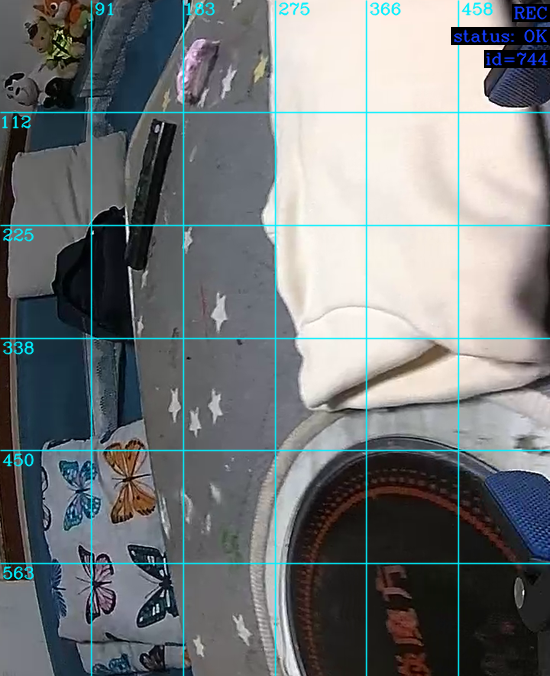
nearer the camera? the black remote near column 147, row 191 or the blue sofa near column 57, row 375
The black remote.
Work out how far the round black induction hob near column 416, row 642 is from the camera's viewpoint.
0.246 m.
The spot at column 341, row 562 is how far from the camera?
0.299 m.
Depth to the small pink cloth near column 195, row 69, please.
0.474 m.
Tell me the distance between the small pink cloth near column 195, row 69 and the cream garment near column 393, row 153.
0.327 m.
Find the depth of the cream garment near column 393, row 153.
0.222 m.
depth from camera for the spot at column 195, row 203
0.480 m.
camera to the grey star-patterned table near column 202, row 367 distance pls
0.450 m.
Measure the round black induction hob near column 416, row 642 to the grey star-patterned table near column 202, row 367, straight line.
0.270 m.
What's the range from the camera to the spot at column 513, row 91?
0.116 m.
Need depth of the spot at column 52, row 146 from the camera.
2.071 m.
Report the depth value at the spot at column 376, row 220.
0.228 m.
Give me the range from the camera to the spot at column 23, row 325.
1.801 m.
